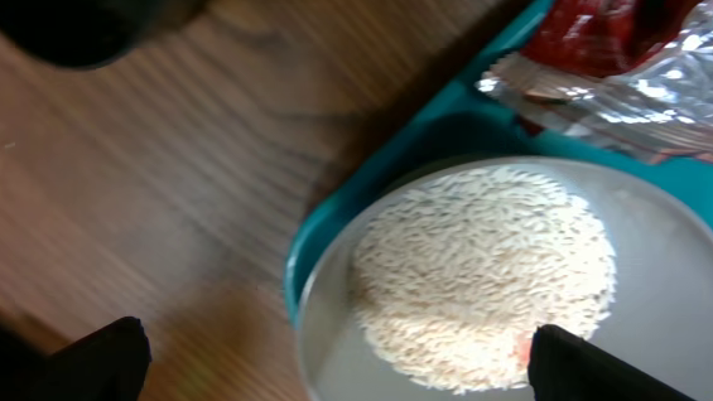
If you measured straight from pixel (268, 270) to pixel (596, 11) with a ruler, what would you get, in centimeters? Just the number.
14.3
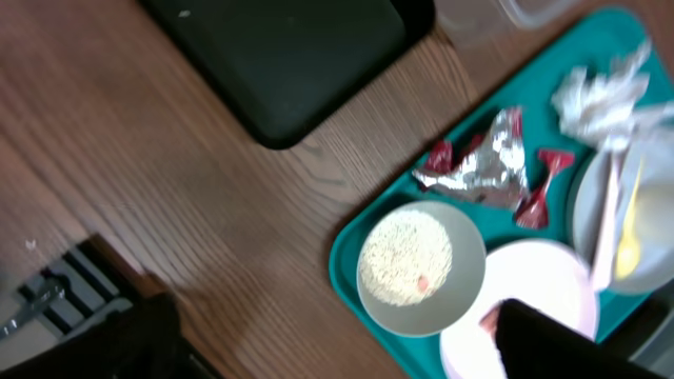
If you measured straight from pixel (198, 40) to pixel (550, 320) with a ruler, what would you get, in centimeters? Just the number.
30.8
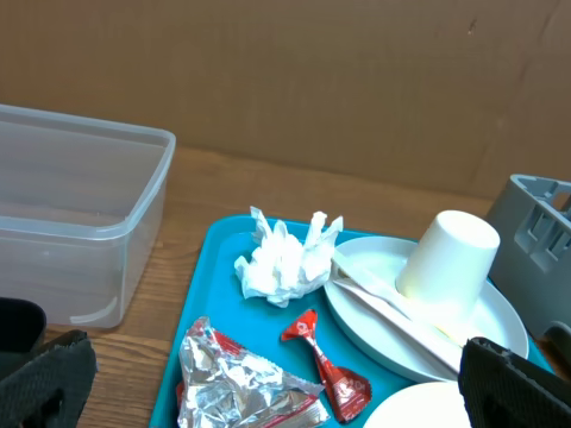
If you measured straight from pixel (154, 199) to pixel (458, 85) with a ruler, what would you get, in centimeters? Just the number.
47.6
